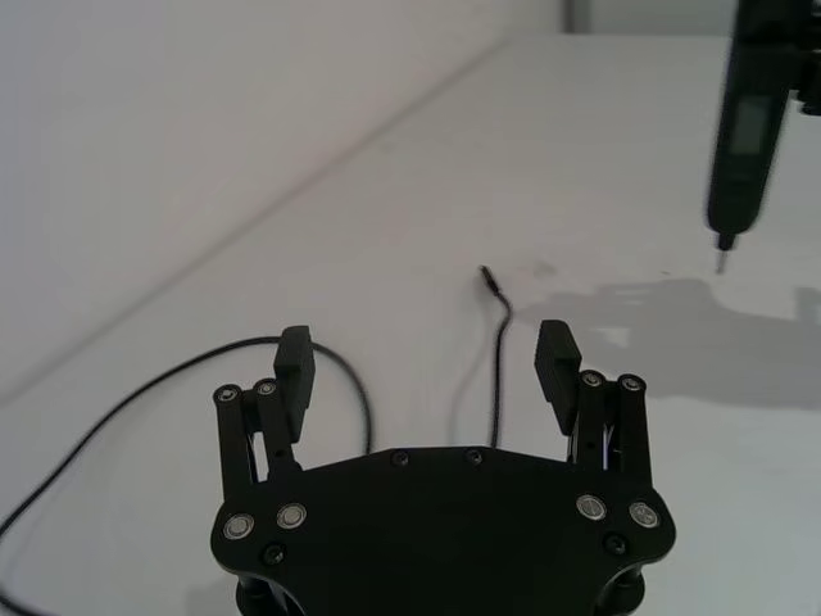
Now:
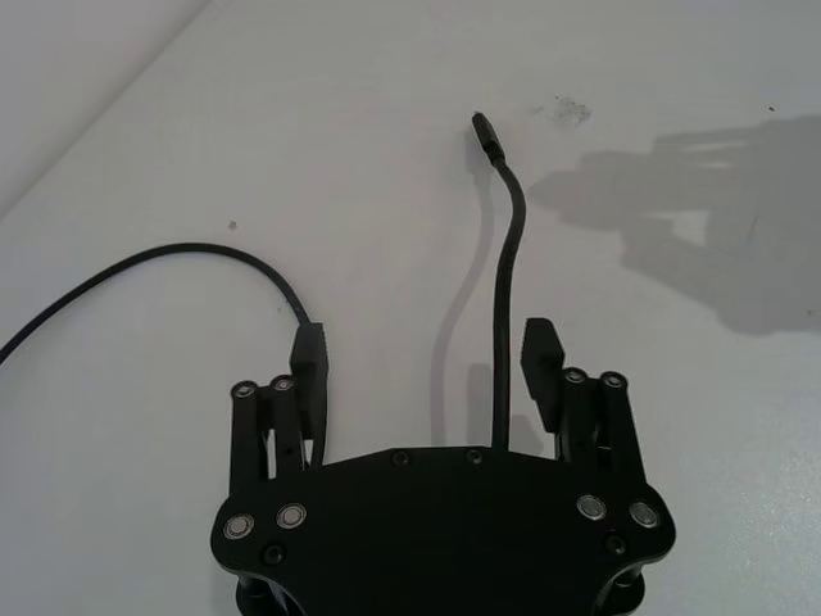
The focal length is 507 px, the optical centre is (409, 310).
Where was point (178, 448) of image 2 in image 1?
hidden
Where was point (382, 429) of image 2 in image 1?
hidden
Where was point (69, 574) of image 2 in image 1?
[189, 574]
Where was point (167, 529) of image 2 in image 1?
hidden
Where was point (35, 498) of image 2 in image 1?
[168, 519]
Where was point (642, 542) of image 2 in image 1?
on the gripper
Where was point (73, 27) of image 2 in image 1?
[253, 218]
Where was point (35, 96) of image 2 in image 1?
[219, 255]
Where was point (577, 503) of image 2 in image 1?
on the gripper
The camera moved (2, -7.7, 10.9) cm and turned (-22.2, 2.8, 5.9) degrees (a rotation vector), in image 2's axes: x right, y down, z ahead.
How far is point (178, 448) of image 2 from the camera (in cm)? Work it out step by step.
Match in image 1: hidden, so can't triangulate
Depth ~ 26.4 cm
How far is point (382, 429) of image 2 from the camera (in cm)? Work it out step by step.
Match in image 1: hidden, so can't triangulate
Depth ~ 24.1 cm
